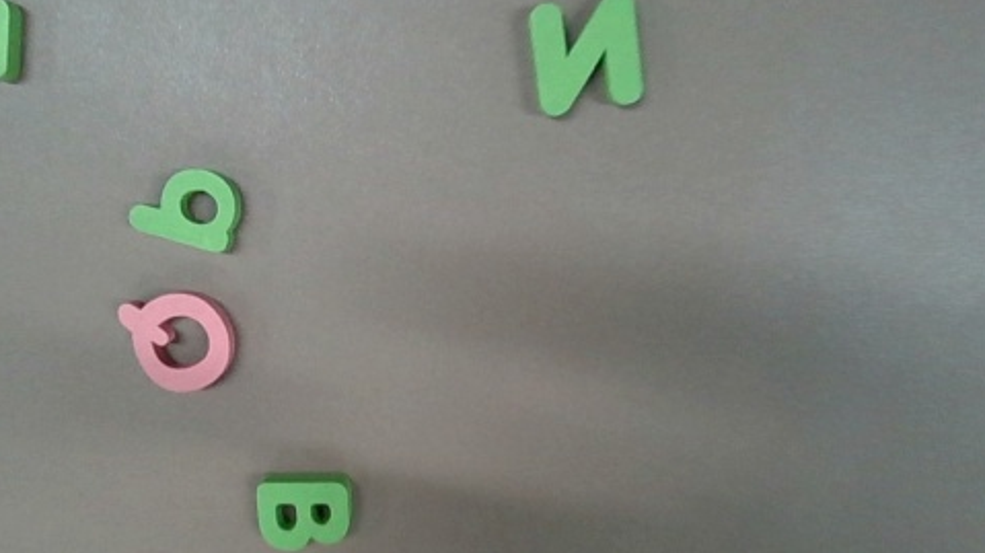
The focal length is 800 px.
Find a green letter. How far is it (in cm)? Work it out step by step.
Location: (609, 38)
Opposite edges: (534, 62), (638, 46)
Apparent size = sqrt((638 - 534)^2 + (62 - 46)^2) = 105 px
Real size ≈ 3.0 cm
Depth = focal length * real size / apparent size = 800 * 3.0 / 105 = 22.9 cm
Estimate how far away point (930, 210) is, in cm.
23.8
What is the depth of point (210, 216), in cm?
25.6
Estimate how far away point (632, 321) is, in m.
0.252
